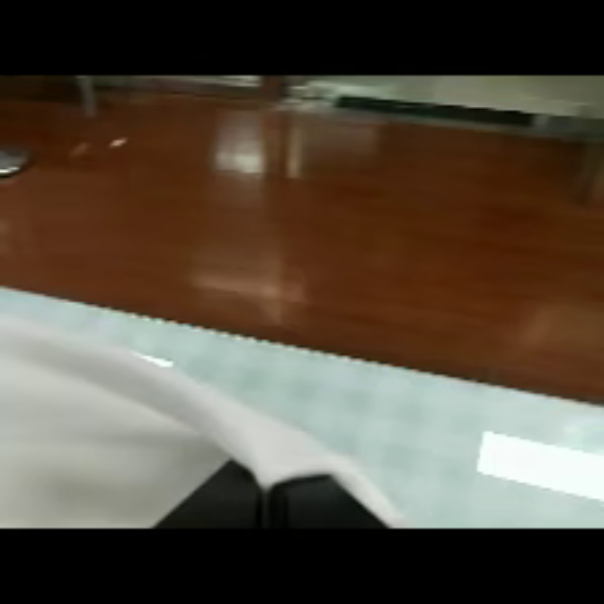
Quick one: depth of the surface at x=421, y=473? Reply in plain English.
The z-distance from the camera to the surface at x=421, y=473 is 78.0 cm.
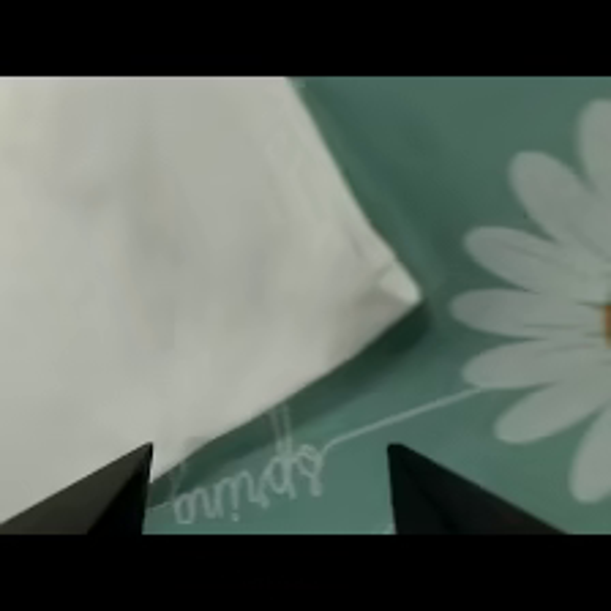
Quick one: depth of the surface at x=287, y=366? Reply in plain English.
The z-distance from the camera to the surface at x=287, y=366 is 24.8 cm.
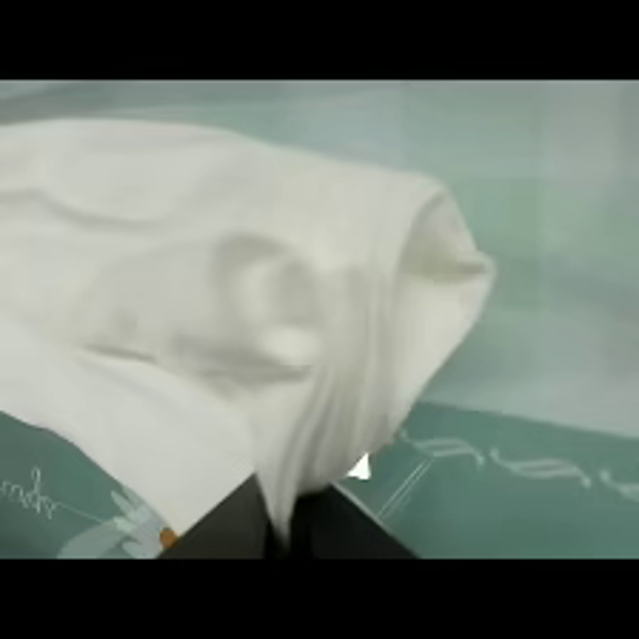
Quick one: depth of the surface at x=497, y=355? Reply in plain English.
The z-distance from the camera to the surface at x=497, y=355 is 21.9 cm.
